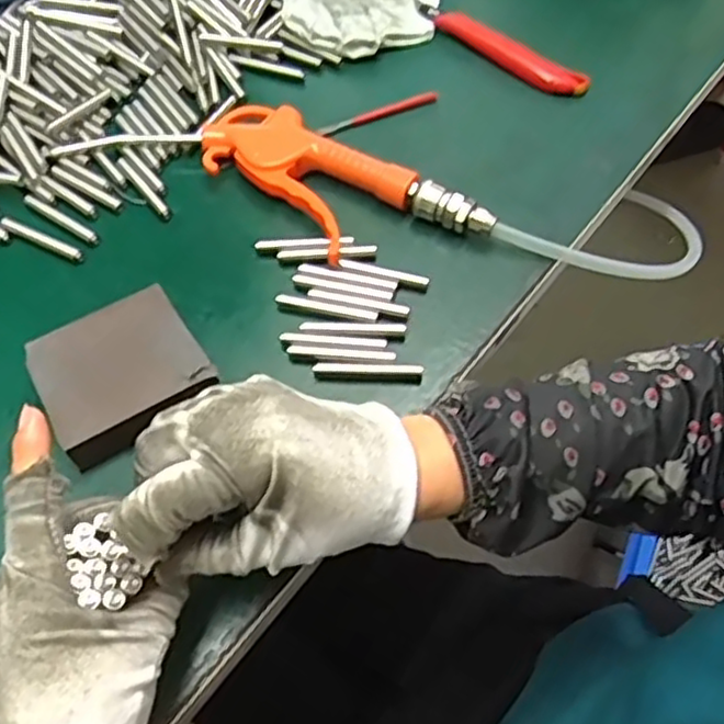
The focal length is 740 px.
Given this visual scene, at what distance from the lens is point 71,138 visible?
1.615 ft

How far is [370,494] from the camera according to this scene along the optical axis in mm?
293

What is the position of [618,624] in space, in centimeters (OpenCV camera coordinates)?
(17.0, 17.4, 49.3)

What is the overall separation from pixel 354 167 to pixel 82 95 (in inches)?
8.08

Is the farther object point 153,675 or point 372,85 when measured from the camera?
point 372,85

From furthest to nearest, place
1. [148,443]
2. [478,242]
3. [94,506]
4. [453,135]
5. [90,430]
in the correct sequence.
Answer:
[453,135]
[478,242]
[90,430]
[94,506]
[148,443]

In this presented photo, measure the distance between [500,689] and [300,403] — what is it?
30.7 centimetres

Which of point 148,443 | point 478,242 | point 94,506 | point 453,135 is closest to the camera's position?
point 148,443

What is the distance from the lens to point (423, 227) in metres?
0.460

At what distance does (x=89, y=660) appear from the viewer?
273 mm

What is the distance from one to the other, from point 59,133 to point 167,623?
0.345m

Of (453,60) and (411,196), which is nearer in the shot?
(411,196)

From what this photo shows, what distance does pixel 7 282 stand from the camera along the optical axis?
0.433 meters

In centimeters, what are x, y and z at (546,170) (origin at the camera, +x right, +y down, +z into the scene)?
(12.1, -12.5, 48.6)

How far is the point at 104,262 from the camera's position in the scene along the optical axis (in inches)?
17.44

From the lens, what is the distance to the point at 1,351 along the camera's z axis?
405mm

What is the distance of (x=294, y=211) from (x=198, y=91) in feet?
0.432

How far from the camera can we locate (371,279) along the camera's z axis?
0.431m

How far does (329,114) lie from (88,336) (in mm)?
262

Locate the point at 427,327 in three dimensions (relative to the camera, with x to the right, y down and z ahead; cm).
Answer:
(3.7, -2.0, 42.0)

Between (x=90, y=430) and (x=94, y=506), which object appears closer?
(x=94, y=506)

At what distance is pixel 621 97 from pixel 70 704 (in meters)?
0.509

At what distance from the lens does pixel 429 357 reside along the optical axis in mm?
409
